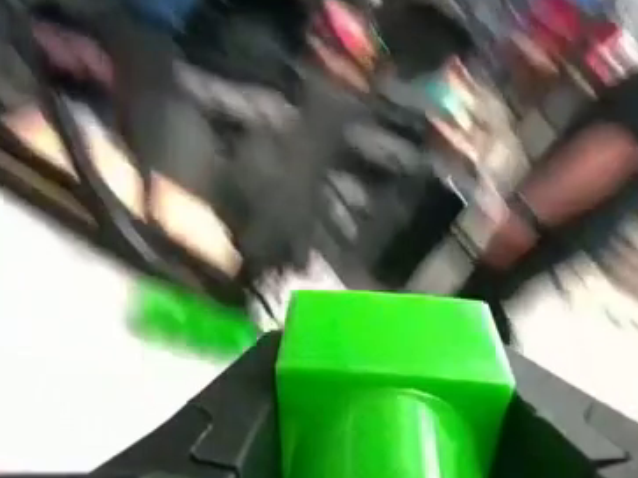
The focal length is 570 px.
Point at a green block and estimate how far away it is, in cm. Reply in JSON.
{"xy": [396, 383], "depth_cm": 7.8}
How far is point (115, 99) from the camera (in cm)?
23.5
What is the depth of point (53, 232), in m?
0.609
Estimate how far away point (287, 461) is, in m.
0.081
